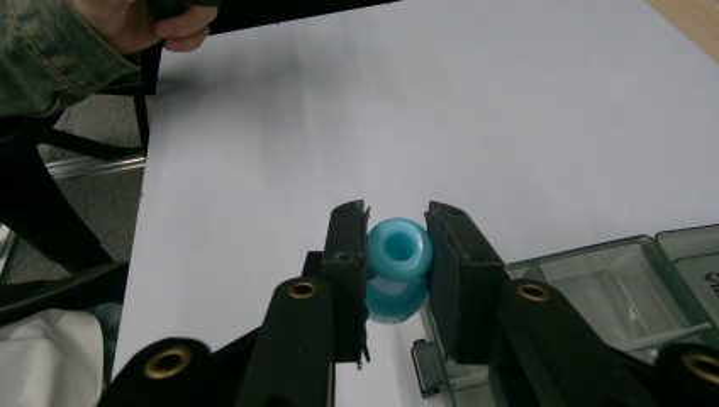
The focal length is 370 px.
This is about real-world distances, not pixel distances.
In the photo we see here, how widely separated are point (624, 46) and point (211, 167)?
394mm

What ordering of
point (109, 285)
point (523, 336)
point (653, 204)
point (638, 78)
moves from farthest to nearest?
point (109, 285) > point (638, 78) > point (653, 204) > point (523, 336)

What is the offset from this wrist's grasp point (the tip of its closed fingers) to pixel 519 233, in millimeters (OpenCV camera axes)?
(102, 11, 140)

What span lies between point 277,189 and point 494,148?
175 mm

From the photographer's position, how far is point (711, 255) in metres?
0.215

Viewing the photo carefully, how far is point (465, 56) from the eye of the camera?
1.161ft

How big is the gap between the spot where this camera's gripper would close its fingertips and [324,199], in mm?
172

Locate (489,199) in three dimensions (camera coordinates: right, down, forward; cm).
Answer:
(9.6, -0.4, 26.9)

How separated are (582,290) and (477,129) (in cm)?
14.6

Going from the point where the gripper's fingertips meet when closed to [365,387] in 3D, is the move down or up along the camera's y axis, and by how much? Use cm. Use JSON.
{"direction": "down", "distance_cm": 9.6}

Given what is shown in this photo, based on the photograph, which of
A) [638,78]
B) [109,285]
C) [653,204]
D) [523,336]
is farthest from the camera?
[109,285]

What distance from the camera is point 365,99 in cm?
33.4

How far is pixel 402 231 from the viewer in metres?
0.098

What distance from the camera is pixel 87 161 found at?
121.4 cm

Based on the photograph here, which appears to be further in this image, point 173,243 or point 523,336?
point 173,243

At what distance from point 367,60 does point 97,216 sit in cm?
110.7

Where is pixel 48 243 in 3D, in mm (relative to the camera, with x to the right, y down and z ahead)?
(-371, 46, 438)

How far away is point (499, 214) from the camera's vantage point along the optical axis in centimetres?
26.1

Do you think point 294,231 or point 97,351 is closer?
point 294,231

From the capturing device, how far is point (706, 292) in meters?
0.203

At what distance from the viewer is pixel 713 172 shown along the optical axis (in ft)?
0.869

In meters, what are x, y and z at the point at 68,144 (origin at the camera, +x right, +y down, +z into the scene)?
(-0.883, -0.182, 1.114)

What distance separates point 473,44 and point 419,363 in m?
0.306

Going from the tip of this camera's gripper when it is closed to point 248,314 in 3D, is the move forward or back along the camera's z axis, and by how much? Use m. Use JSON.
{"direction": "forward", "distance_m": 0.126}

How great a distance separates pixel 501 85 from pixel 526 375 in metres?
0.317

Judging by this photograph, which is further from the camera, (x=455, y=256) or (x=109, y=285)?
(x=109, y=285)

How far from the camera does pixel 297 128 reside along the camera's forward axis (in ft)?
1.057
